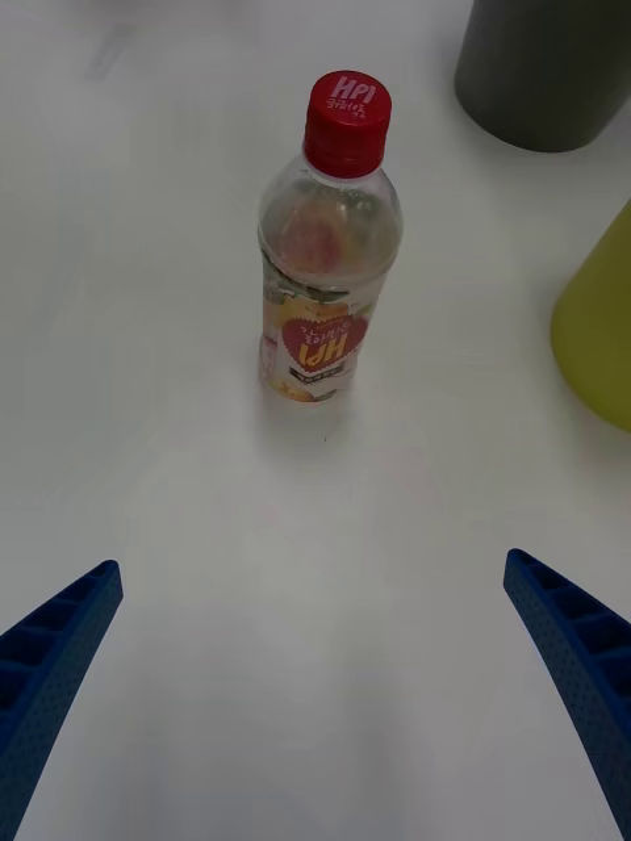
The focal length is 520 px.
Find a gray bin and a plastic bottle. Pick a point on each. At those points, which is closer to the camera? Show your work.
Gray bin: at (554, 66), depth ≈ 40.3 cm
Plastic bottle: at (327, 251), depth ≈ 22.0 cm
Comparison: 22.0 < 40.3
Answer: plastic bottle
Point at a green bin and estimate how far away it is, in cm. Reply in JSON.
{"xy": [598, 330], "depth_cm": 34.6}
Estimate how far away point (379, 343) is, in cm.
38.7
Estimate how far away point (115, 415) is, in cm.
34.1
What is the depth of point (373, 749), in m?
0.289
